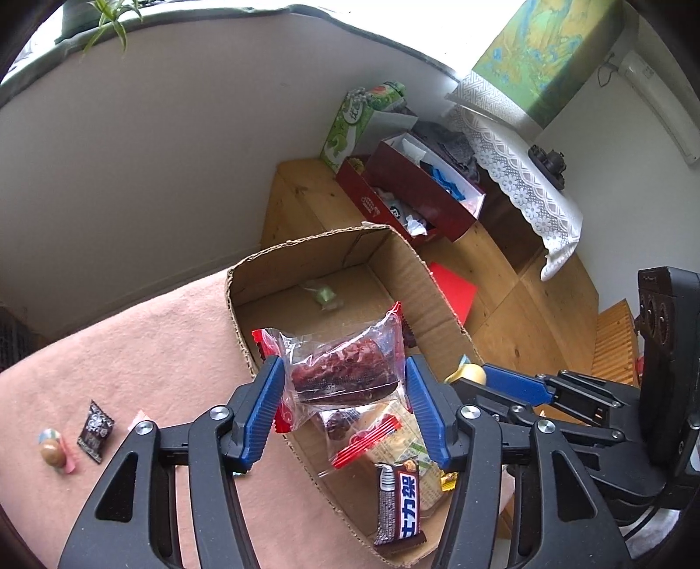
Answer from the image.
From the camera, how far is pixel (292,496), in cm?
16.9
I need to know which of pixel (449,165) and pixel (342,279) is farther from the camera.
pixel (449,165)
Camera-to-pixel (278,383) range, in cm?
10.4
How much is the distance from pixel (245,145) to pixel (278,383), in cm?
65.6
